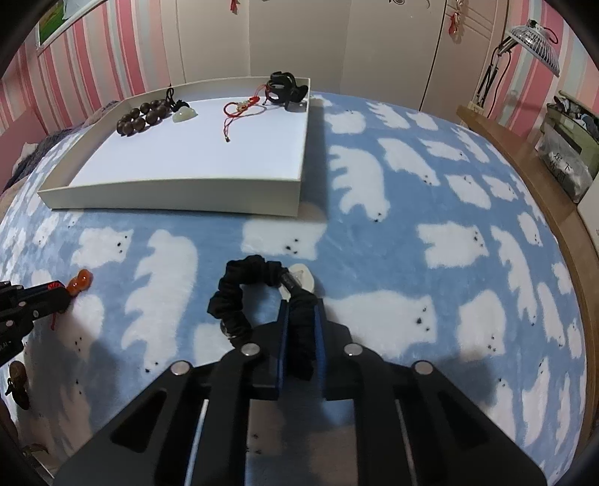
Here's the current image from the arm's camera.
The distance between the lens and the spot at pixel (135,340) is 106 millimeters.
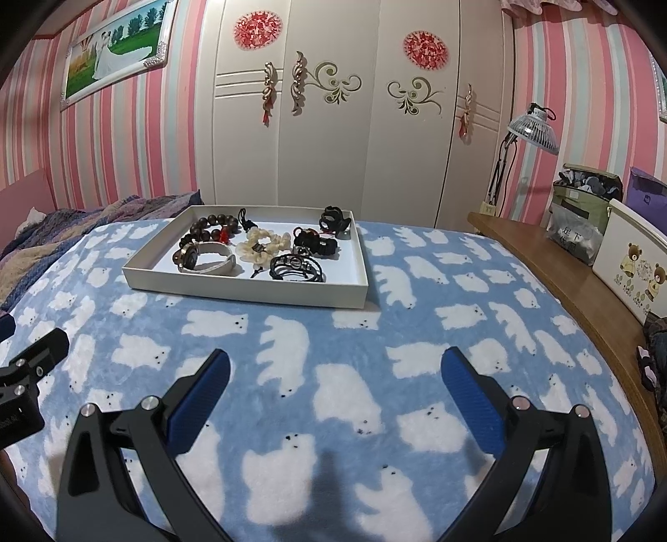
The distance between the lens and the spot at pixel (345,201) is 1180 millimeters.
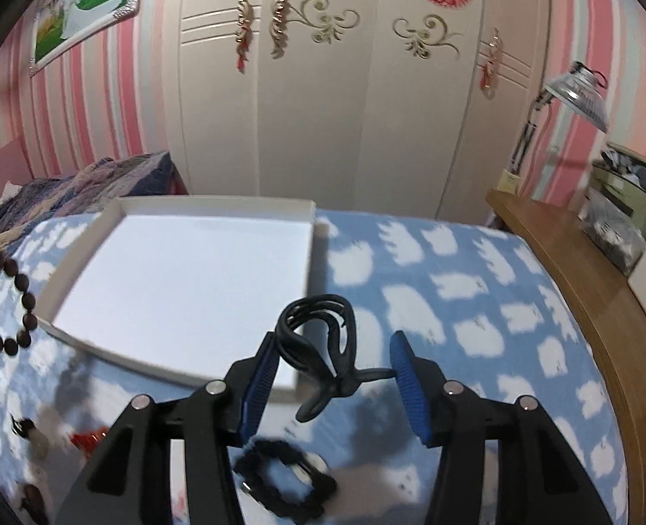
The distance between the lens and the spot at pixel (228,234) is 326 millimeters.
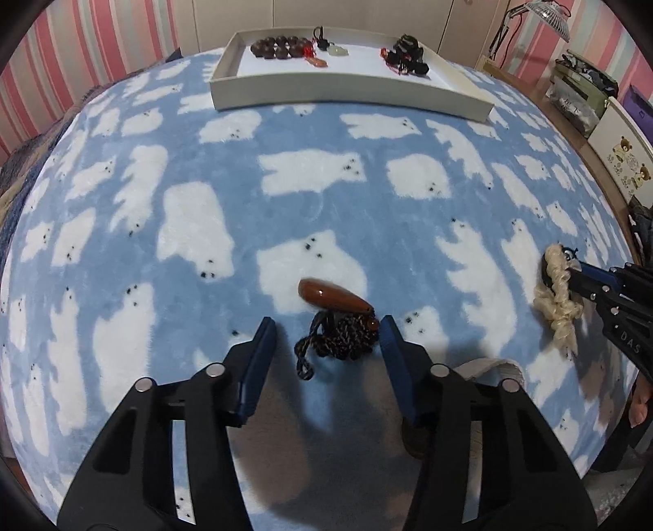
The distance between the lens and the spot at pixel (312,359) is 118 millimeters.
